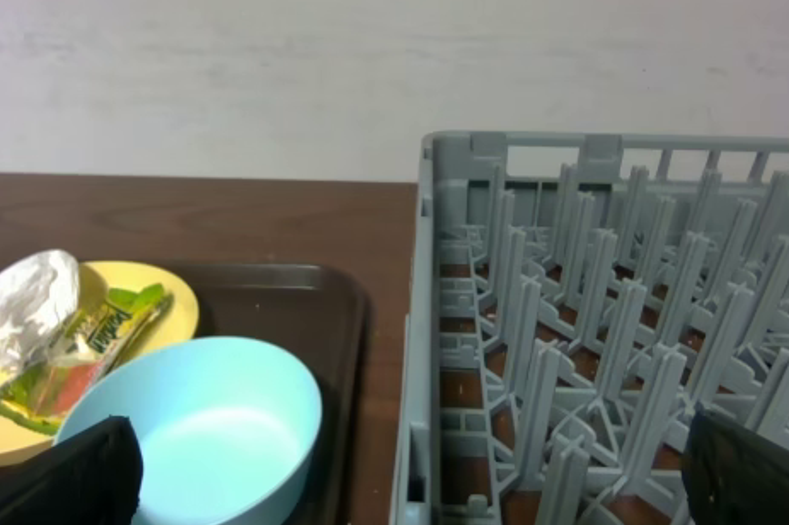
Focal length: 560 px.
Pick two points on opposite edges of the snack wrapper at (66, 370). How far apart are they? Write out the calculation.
True size ≈ 12.5 cm
Edge pixels: (13, 420), (160, 285)
Apparent size = sqrt((160 - 13)^2 + (420 - 285)^2) = 200 px
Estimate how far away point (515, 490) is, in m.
0.270
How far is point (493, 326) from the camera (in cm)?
36.9
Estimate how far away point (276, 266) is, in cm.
44.0
